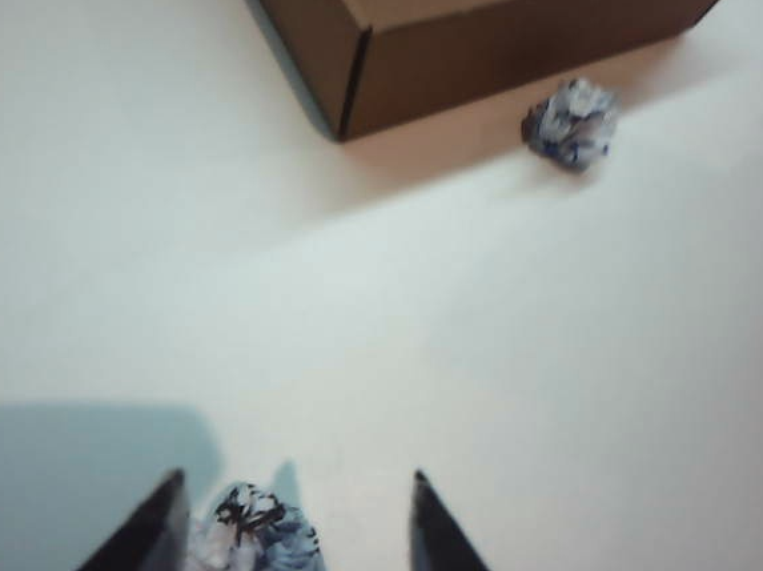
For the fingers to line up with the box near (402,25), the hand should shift 0.9 in right.
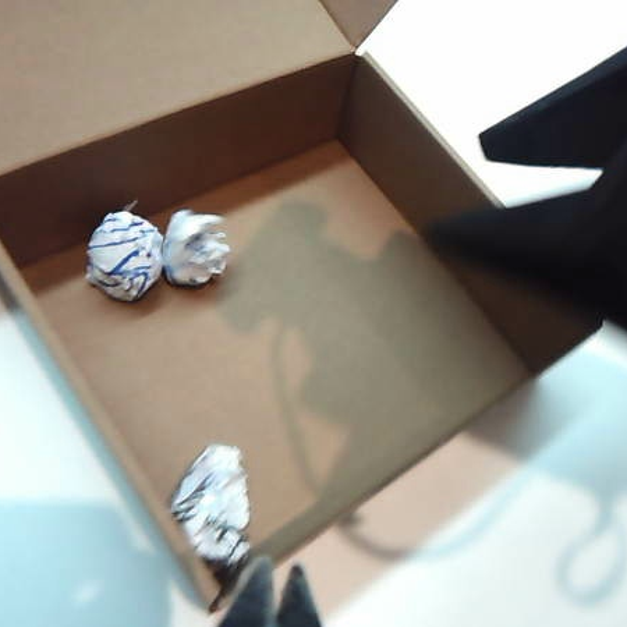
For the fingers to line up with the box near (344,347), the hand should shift 0.4 in right.
